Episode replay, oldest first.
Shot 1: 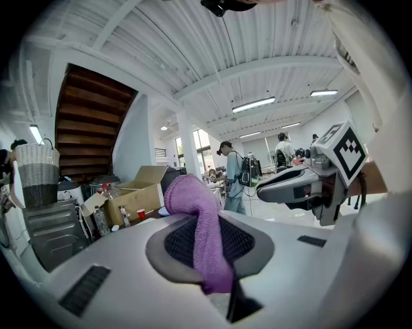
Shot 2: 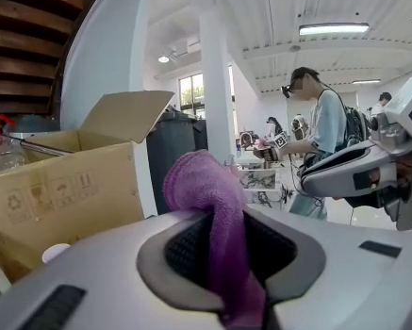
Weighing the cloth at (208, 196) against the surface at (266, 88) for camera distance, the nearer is the cloth at (208, 196).
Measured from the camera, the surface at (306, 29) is 3.6 feet away.
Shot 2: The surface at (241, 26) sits 5.2 feet from the camera.
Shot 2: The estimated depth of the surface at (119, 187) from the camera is 1.4 feet.
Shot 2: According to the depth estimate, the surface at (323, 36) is 4.8 feet from the camera.
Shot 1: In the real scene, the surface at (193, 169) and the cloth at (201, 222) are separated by 6.3 feet, point to point.
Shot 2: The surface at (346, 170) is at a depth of 0.3 feet.
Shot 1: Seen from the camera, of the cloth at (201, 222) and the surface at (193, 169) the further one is the surface at (193, 169).
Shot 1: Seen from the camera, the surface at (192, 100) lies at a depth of 7.1 feet.
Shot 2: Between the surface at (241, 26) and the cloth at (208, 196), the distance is 9.1 feet.
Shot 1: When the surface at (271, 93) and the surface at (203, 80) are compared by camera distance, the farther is the surface at (271, 93).
